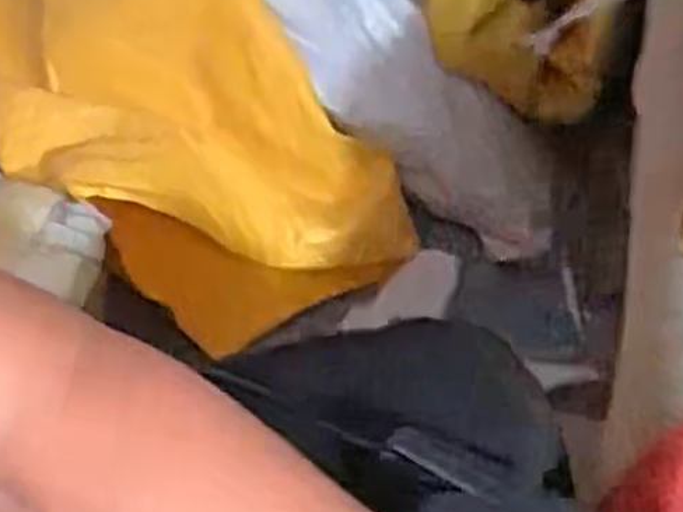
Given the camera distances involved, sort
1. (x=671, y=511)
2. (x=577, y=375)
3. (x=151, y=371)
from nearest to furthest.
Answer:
1. (x=151, y=371)
2. (x=671, y=511)
3. (x=577, y=375)

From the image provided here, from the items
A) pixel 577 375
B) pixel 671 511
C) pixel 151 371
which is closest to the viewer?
pixel 151 371

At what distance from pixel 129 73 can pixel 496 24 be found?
36.3cm

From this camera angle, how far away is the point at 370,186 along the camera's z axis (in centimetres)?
99.3

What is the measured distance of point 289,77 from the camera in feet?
3.14

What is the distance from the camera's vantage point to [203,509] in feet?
0.99

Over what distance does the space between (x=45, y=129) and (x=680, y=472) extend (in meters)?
0.72

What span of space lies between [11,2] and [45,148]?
20.5 cm

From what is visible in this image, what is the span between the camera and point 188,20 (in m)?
0.95

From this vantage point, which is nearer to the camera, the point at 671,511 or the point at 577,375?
the point at 671,511

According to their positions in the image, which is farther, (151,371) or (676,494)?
(676,494)

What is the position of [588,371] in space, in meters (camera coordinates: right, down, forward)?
(0.209, 0.100, 0.916)

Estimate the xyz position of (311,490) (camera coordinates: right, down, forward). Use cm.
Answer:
(-1.0, 7.1, 30.4)

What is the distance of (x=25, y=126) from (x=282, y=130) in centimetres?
26.1

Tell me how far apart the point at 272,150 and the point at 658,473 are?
61.6 centimetres

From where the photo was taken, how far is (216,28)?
94.4 centimetres

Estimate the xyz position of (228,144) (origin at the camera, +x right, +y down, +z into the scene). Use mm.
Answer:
(-112, -110, 972)

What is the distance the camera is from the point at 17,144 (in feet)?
3.23

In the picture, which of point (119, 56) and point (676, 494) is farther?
point (119, 56)

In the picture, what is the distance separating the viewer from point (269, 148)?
0.98m

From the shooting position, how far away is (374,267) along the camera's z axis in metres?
0.95

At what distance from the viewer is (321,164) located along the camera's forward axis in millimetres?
987
